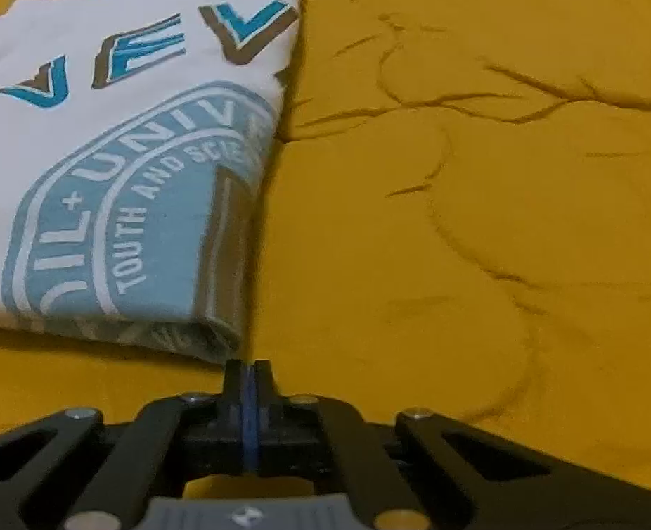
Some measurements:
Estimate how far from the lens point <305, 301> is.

19.8 centimeters

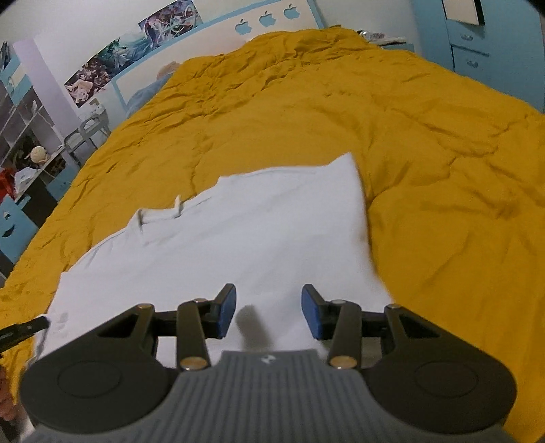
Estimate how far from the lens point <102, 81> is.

149.2 centimeters

